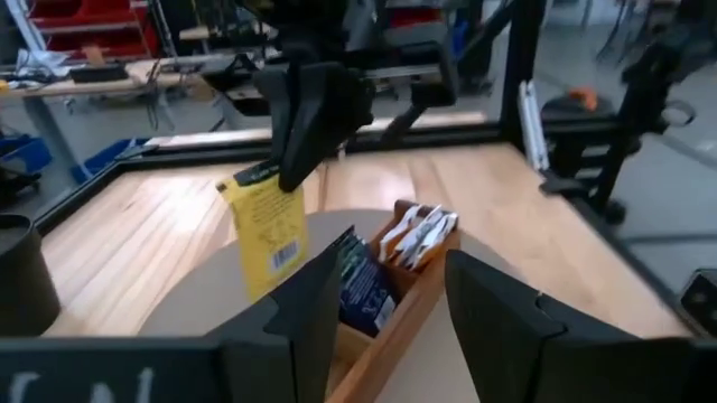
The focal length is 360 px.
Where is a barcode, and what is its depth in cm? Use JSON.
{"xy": [287, 252], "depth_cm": 23.8}
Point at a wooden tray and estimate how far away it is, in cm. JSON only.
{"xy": [366, 356], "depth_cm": 24.7}
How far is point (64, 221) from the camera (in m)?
0.536
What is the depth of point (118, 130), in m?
3.180
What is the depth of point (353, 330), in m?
0.265
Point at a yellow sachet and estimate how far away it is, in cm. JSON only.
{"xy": [267, 208], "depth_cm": 21.4}
